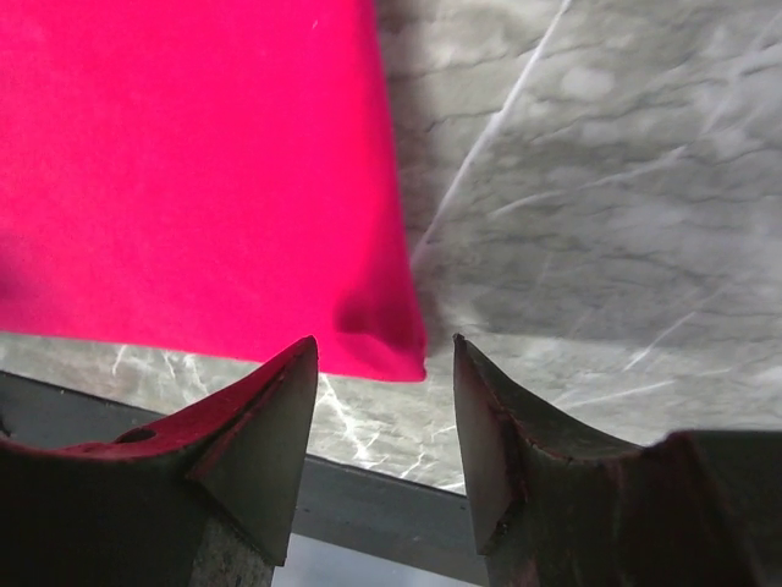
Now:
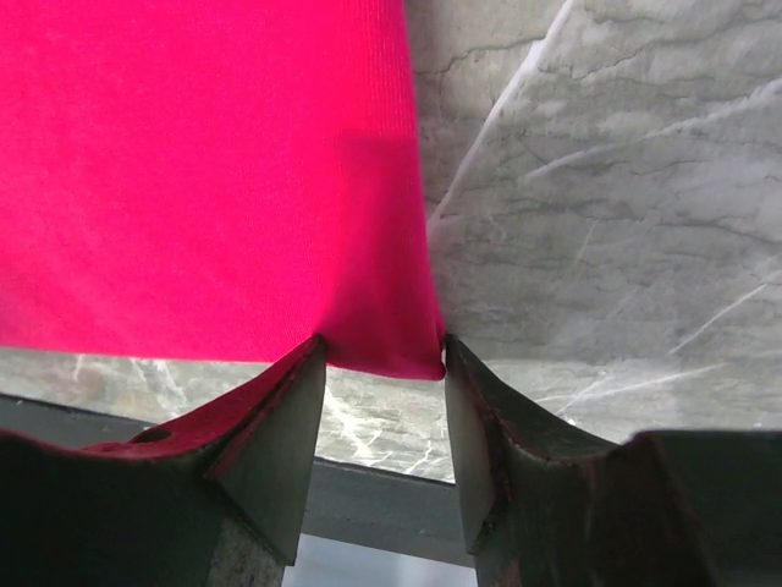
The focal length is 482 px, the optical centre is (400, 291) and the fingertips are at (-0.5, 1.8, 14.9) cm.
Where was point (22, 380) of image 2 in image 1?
[67, 372]
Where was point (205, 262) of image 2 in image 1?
[228, 268]
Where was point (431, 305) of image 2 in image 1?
[419, 316]
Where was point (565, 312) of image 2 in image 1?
[532, 328]
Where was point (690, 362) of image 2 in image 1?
[643, 379]
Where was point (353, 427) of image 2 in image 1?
[354, 429]
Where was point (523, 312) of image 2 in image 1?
[498, 327]
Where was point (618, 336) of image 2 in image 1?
[579, 352]
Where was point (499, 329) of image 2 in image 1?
[478, 341]
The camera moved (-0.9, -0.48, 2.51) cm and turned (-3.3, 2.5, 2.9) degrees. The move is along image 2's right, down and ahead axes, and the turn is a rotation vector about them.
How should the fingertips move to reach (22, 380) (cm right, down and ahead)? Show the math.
In image 1: (67, 372)
Lens distortion: small
Corrected for the turn = (67, 372) rotated by (3.3, -2.5, -2.9) degrees = (42, 363)
Disparity in x = 42 - 22 = 20 px
Pixels from centre = 42 - 400 = -358 px
Depth = (focal length · move right - pixels from centre · move ahead) / disparity = (482 · (-0.9) - (-358) · 2.51) / 20 = (-433.8 - (-898.58)) / 20 = 464.78 / 20 = 23.2 cm
Right of the camera ≈ -18.5 cm
Down from the camera ≈ 4.4 cm
Offset = (right, down, depth) - fingertips = (-18.5, 4.4, 23.2) - (-0.5, 1.8, 14.9) = (-18.0, 2.6, 8.3) cm
Would the fingertips close on that exact spot? no
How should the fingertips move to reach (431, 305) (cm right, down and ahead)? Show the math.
In image 1: (419, 316)
Lens distortion: small
Corrected for the turn = (419, 316) rotated by (3.3, -2.5, -2.9) degrees = (398, 288)
Disparity in x = 398 - 431 = -33 px
Pixels from centre = 398 - 400 = -2 px
Depth = (focal length · move right - pixels from centre · move ahead) / disparity = (482 · (-0.9) - (-2) · 2.51) / (-33) = (-433.8 - (-5.02)) / (-33) = -428.78 / (-33) = 13.0 cm
Right of the camera = (x - centre x) · depth / focal length = (431 - 400) · 13.0 / 482 = 0.8 cm
Down from the camera = (y - centre y) · depth / focal length = (305 - 291) · 13.0 / 482 = 0.4 cm
Offset = (right, down, depth) - fingertips = (0.8, 0.4, 13.0) - (-0.5, 1.8, 14.9) = (1.3, -1.4, -1.9) cm
Would the fingertips close on that exact spot? no
